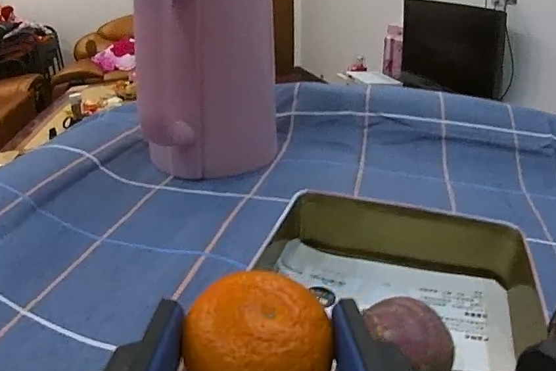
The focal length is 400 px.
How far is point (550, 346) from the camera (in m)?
0.082
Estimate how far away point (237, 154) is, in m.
0.386
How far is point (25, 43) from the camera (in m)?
3.094
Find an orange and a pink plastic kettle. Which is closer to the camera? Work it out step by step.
Orange: at (259, 339), depth ≈ 10.1 cm
Pink plastic kettle: at (200, 9), depth ≈ 30.8 cm
Depths: 10.1 < 30.8
Closer to the camera: orange
